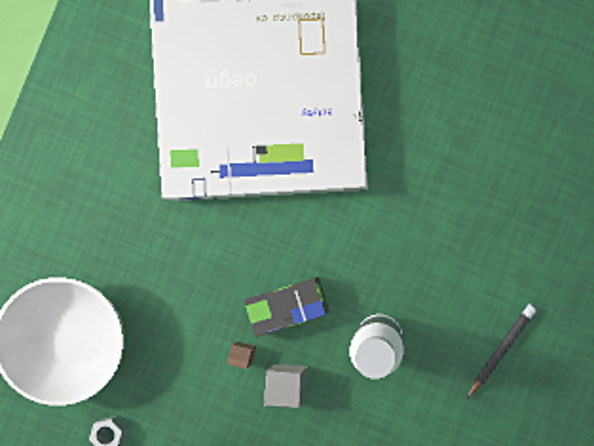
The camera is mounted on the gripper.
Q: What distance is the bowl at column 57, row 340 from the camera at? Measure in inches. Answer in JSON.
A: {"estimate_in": 21.6}
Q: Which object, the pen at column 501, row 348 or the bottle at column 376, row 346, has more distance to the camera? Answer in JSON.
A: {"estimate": "pen"}
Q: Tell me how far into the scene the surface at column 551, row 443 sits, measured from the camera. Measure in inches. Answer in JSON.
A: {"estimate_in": 18.3}
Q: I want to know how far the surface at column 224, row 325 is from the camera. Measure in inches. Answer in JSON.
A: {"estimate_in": 20.7}
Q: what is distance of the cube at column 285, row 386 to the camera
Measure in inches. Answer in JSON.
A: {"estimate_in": 19.0}
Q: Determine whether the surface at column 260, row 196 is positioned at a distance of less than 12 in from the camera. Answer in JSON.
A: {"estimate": false}
